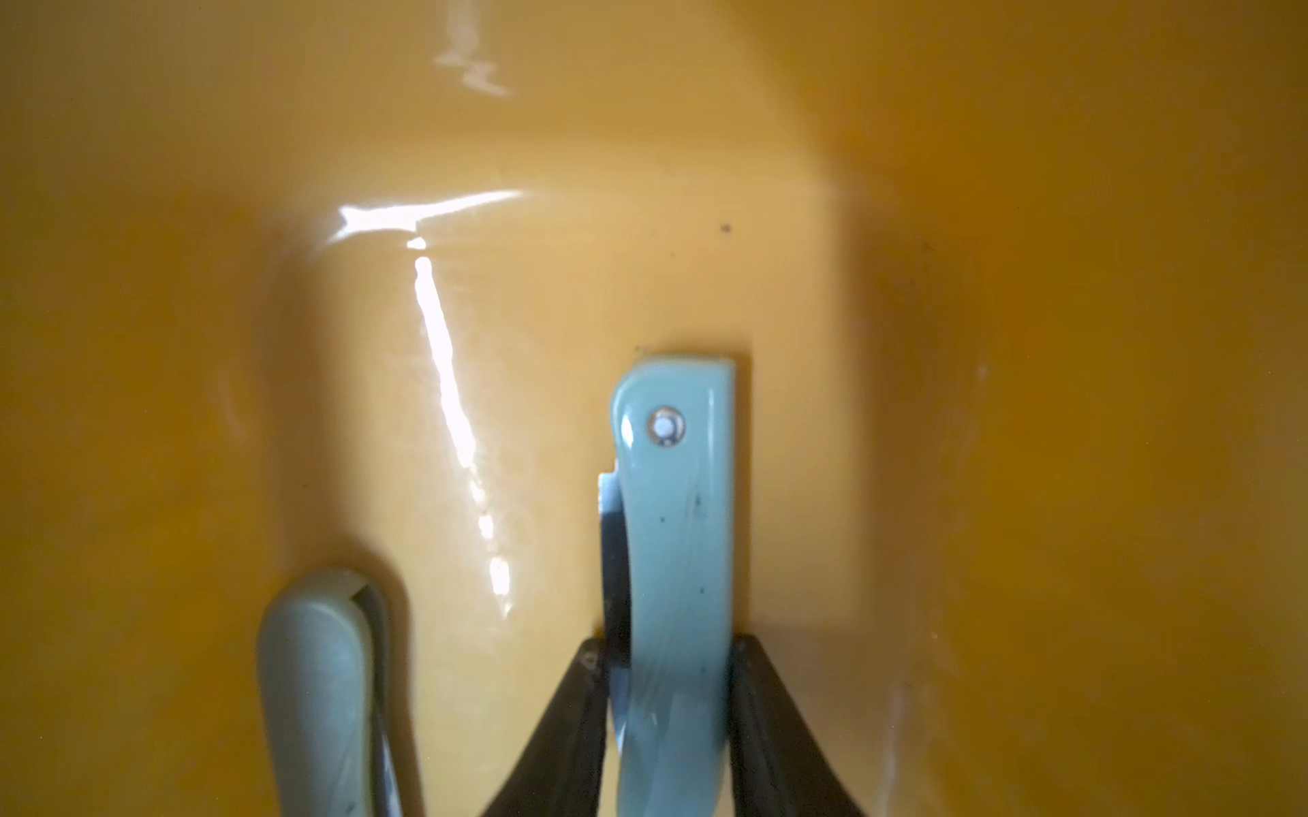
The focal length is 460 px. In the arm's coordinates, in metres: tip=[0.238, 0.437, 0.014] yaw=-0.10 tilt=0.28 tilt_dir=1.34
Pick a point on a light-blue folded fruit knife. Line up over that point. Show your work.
Light-blue folded fruit knife: pixel (678, 508)
Spot straight below the gripper: (660, 667)
Gap right in the picture ≈ 0.002 m
Gap up in the picture ≈ 0.036 m
Picture right, in the arm's axes = (cos(yaw), sin(yaw)) = (cos(-0.10), sin(-0.10)) = (0.995, -0.100)
Picture up, in the arm's axes = (-sin(yaw), cos(yaw)) = (0.100, 0.995)
Move = gap right * picture right + gap up * picture up = 0.002 * (0.995, -0.100) + 0.036 * (0.100, 0.995) = (0.006, 0.036) m
New position = tip + move = (0.238, 0.437) + (0.006, 0.036) = (0.244, 0.473) m
Length of the move = sqrt(0.006^2 + 0.036^2) = 0.036 m
Lined up to begin with (within 0.02 m)? 0.036 >= 0.02, so no
